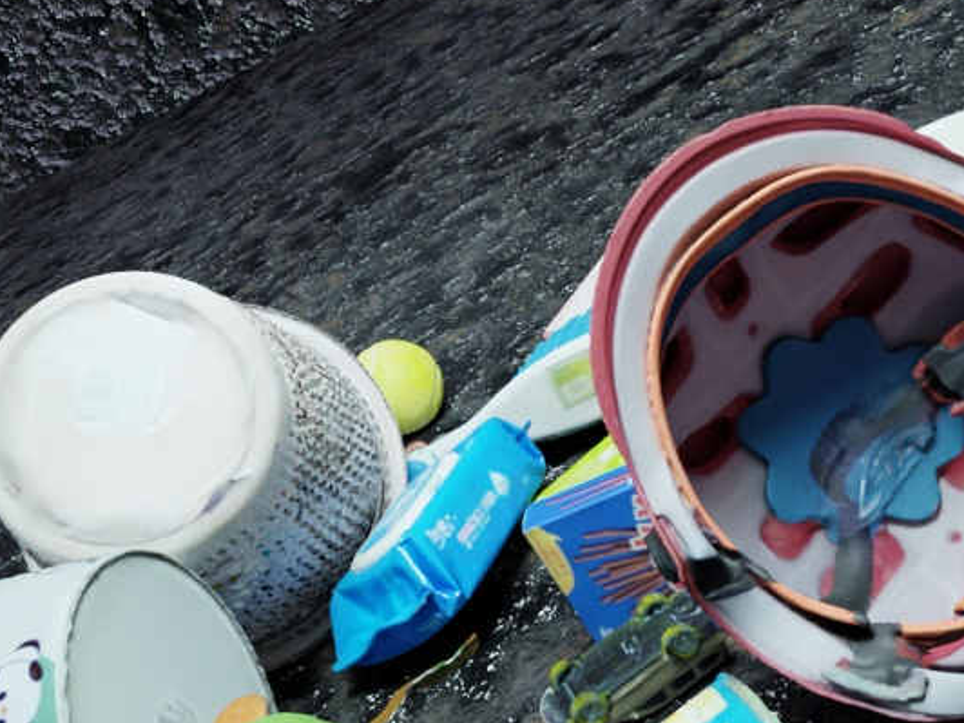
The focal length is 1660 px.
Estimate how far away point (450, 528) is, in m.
0.880
